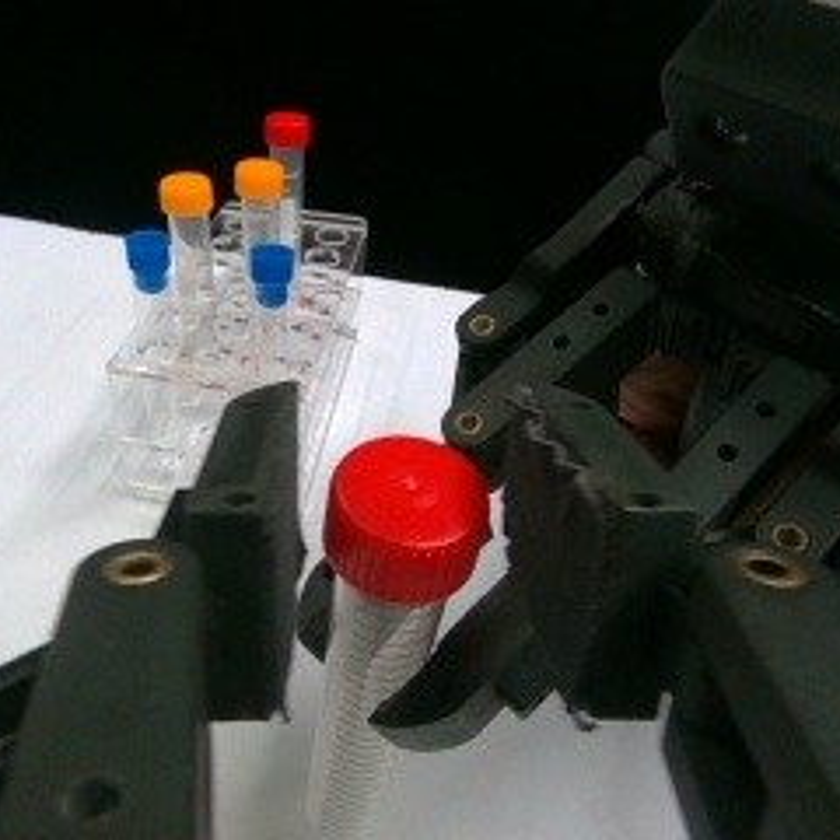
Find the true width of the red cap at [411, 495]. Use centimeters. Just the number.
2.0
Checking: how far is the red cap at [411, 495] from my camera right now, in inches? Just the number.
3.8
